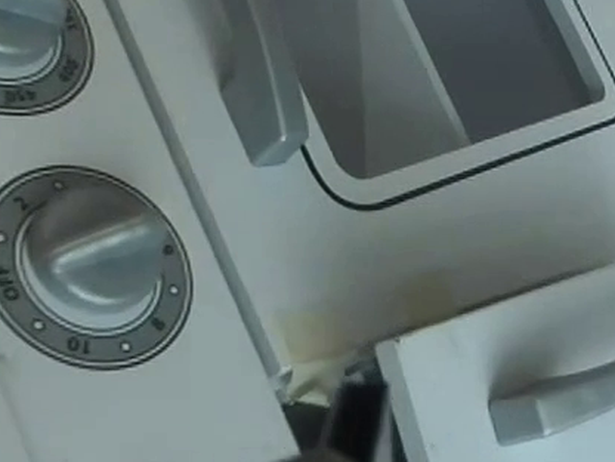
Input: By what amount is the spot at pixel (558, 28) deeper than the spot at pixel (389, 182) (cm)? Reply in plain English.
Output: Close to 13.1 centimetres.
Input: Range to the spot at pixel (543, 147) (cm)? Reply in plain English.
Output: Roughly 43.1 centimetres from the viewpoint.
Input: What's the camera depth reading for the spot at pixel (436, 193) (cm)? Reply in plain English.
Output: 38.0 centimetres, roughly.
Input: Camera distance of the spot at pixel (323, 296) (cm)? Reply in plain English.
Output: It's roughly 33.1 centimetres from the lens.
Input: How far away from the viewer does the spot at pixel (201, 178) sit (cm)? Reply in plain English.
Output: The spot at pixel (201, 178) sits about 32.4 centimetres away.
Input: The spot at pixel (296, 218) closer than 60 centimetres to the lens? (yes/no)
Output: Yes.
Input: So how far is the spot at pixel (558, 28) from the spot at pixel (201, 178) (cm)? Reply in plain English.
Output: Close to 24.0 centimetres.
